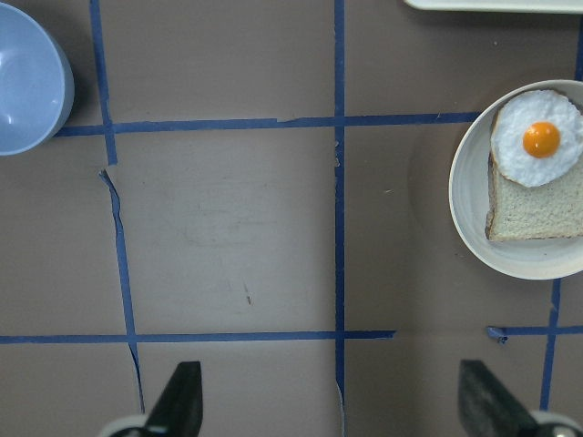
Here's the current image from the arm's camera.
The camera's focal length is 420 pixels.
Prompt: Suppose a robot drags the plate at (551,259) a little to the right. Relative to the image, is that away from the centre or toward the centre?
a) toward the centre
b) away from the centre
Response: b) away from the centre

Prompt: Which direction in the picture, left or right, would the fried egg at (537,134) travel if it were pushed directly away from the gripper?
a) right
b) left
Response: a) right

